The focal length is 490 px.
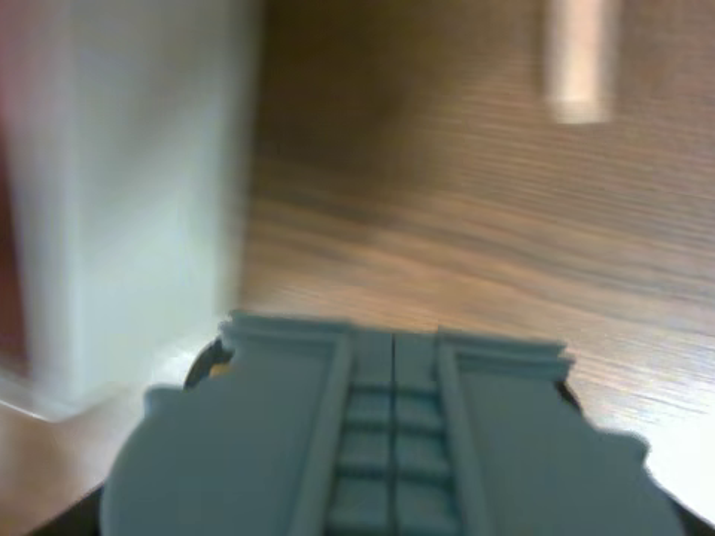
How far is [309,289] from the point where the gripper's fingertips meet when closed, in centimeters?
11.7

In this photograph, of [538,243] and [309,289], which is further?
[309,289]

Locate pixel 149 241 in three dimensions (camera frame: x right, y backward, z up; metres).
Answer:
(-0.079, -0.184, 0.010)

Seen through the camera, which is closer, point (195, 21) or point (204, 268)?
point (195, 21)

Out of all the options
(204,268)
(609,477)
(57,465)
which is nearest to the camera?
(609,477)

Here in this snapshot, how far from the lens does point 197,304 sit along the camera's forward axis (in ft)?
0.712

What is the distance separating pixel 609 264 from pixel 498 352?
9.8cm

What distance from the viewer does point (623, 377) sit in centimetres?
17.3

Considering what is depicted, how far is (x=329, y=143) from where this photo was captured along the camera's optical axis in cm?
18.7

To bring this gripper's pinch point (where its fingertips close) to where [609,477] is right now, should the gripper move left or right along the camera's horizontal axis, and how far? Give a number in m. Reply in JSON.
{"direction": "right", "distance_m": 0.031}

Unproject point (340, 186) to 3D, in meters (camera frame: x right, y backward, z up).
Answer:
(-0.007, -0.190, 0.032)

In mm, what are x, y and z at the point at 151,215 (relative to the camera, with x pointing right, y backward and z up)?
(-77, -181, 20)

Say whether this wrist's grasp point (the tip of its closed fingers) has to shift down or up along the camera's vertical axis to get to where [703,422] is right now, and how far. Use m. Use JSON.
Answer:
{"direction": "down", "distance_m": 0.020}

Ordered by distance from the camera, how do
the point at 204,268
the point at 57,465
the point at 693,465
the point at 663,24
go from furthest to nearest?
the point at 57,465
the point at 204,268
the point at 693,465
the point at 663,24

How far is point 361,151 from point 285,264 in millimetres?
59

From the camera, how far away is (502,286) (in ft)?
0.586

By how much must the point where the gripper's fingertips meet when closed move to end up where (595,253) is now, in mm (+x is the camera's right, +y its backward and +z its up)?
(81, -70, 39)

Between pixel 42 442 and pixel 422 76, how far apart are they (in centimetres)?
31.4

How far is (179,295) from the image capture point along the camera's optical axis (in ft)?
0.680

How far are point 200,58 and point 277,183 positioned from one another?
0.055 m

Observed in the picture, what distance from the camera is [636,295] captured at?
6.46 inches

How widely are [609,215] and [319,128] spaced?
0.109 m

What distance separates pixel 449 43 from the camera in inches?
6.40

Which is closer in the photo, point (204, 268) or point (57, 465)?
point (204, 268)

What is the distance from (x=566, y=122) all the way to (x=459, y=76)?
39mm

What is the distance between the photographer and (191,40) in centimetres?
17.8

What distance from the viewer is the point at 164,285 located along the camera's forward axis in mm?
198
